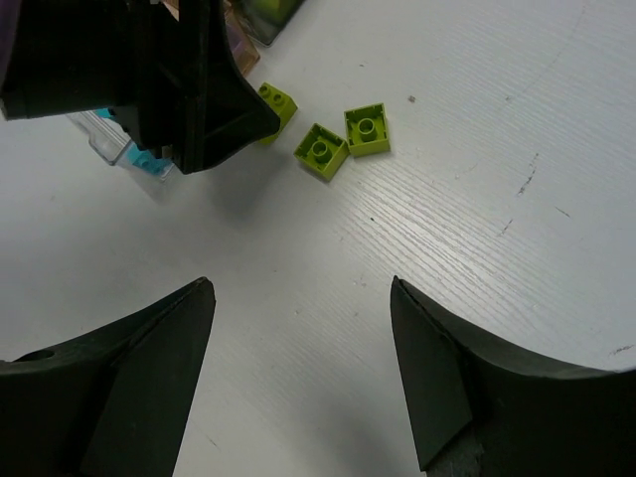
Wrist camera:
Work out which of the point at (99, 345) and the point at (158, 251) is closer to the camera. The point at (99, 345)
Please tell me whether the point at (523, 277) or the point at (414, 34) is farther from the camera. The point at (414, 34)
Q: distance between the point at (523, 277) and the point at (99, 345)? 0.272 m
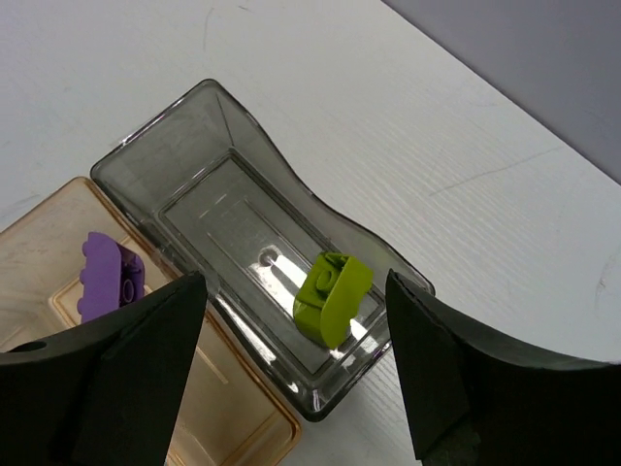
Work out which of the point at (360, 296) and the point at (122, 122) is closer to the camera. The point at (360, 296)
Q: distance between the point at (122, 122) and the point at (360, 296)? 0.204 m
